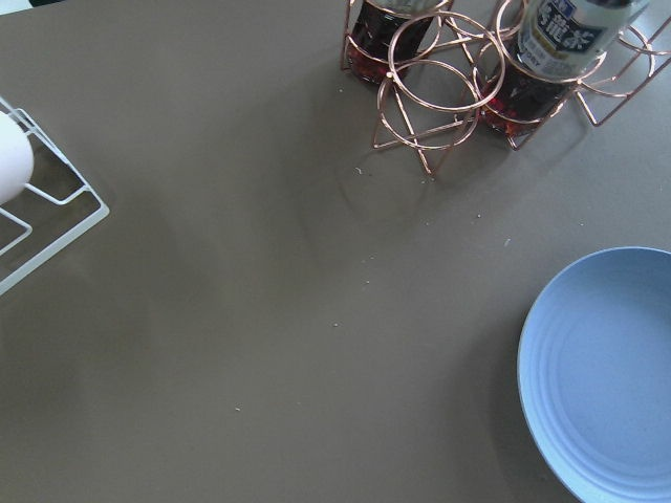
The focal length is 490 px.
As far as I can tell, the spot at <228, 283> is 415 mm from the camera.
Of the spot at <580, 147> and the spot at <148, 290>, nearest the camera position is the spot at <148, 290>.
The spot at <647, 353> sits 421 mm from the camera.
From the viewpoint of this photo, the spot at <448, 241> is 438 mm away.
In this image, the depth of the spot at <406, 168> is roughly 455 mm.
The spot at <669, 389> is at a depth of 413 mm.
